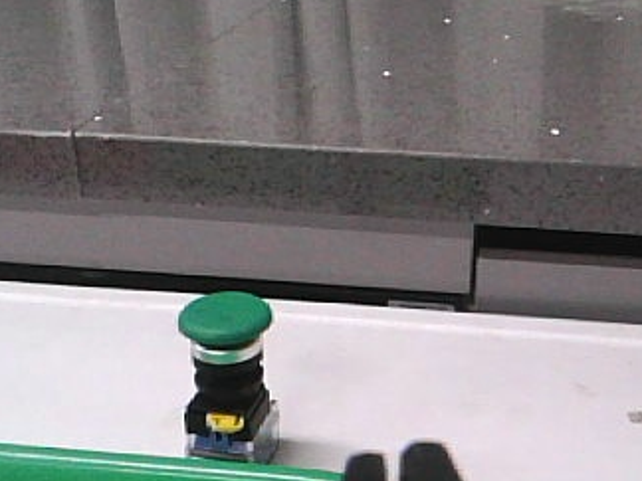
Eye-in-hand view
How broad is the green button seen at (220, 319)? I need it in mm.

Approximately 36 mm.

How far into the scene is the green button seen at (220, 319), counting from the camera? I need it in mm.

391 mm or so.

